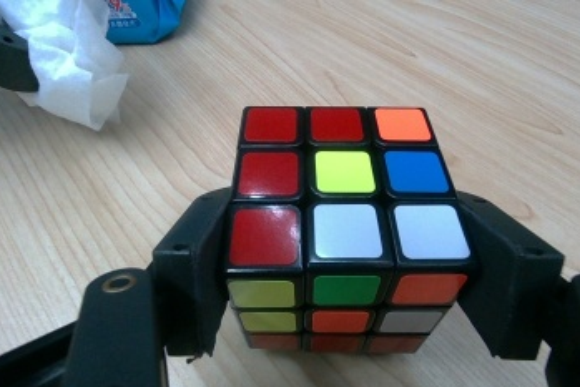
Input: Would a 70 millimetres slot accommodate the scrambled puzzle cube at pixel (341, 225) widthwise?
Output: yes
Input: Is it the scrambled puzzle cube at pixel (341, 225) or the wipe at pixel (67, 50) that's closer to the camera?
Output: Closer: the scrambled puzzle cube
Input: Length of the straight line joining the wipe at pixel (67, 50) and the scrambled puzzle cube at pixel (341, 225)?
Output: Looks like 14.3 centimetres.
